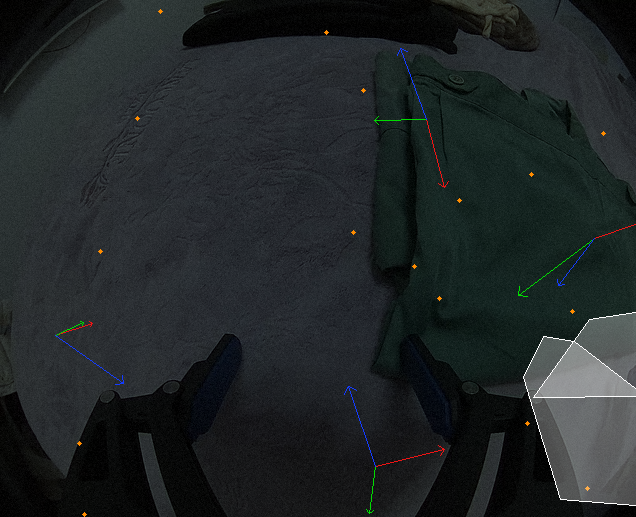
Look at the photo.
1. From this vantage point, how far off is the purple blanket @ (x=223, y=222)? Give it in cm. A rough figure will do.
16
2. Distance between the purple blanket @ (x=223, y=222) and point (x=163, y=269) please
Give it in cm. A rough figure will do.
6
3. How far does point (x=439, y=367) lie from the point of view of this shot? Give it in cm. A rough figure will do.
8
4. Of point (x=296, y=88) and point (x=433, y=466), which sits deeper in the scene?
point (x=296, y=88)
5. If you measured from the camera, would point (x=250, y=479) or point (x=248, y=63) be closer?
point (x=250, y=479)
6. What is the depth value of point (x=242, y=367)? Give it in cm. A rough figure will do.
13
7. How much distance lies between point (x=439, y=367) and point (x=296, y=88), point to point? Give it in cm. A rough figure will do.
25
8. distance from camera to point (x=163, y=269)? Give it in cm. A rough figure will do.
15
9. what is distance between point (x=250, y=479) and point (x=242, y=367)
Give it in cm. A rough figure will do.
8
